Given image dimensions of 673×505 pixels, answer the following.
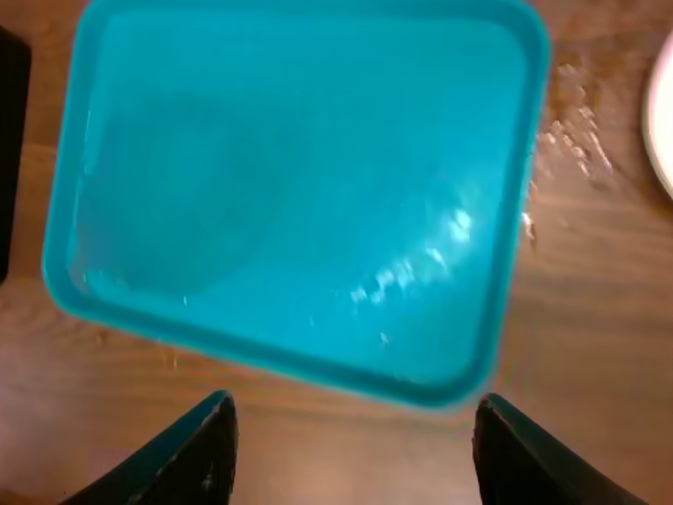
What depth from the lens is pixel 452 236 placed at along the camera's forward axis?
33.0 cm

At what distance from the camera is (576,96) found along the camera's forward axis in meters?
0.306

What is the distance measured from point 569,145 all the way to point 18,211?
19.93 inches

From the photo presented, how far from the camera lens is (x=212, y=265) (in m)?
0.392

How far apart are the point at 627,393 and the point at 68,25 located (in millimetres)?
575

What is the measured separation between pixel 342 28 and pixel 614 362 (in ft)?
1.035

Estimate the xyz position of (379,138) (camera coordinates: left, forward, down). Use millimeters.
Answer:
(-33, 347, -88)

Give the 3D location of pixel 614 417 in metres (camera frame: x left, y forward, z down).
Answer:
(-0.188, 0.298, 0.111)

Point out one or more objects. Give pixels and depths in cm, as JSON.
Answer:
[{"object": "wooden table", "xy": [610, 352], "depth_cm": 29.9}]

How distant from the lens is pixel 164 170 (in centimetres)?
40.8

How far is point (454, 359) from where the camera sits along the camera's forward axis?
0.330 m

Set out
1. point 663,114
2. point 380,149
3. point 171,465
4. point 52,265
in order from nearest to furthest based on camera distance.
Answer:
point 171,465 < point 663,114 < point 380,149 < point 52,265

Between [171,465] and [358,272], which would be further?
[358,272]

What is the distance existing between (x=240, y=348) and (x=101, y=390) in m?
0.158

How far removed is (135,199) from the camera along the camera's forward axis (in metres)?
0.417

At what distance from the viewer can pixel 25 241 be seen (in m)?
0.462

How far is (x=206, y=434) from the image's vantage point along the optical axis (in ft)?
0.256

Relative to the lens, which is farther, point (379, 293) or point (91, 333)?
point (91, 333)
